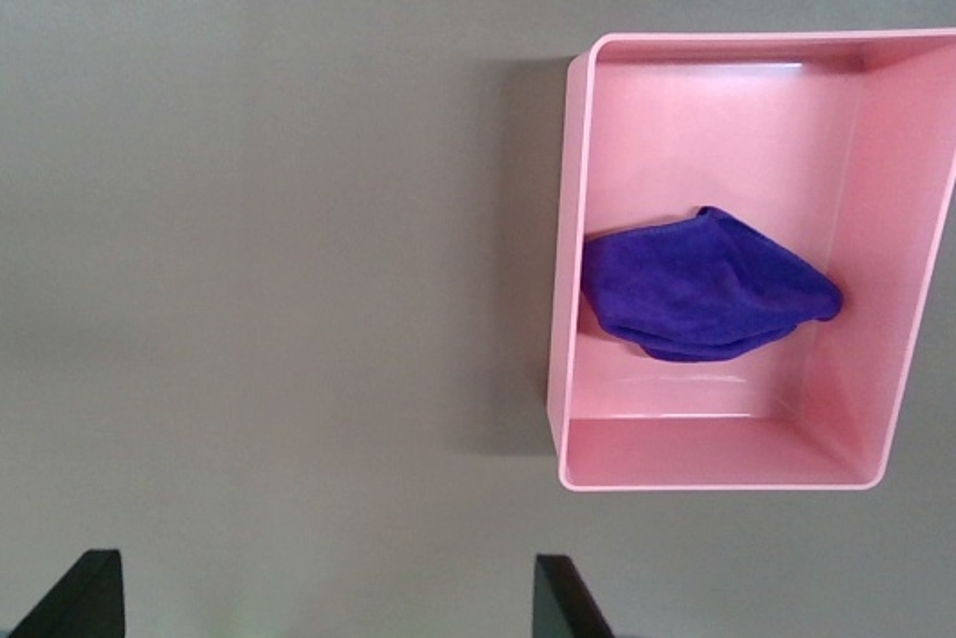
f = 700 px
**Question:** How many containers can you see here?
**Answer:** Just one

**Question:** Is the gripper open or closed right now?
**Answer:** It is open

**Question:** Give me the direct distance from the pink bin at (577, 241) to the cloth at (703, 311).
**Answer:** The 3D distance between the pink bin at (577, 241) and the cloth at (703, 311) comes to 14.3 cm.

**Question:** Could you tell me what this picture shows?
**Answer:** A crumpled bluish-purple cloth lies inside a pink bin on a plain grey surface, with two dark gripper fingers poking in at the bottom edge.

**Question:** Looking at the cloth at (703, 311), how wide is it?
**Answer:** The span of the cloth at (703, 311) from edge to edge is 12.0 cm.

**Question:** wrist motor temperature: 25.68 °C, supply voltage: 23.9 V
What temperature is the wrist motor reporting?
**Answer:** The wrist motor is reporting 25.68 °C.

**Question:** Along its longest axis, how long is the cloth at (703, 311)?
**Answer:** The object referred to as the cloth at (703, 311) is roughly 17.1 cm long.

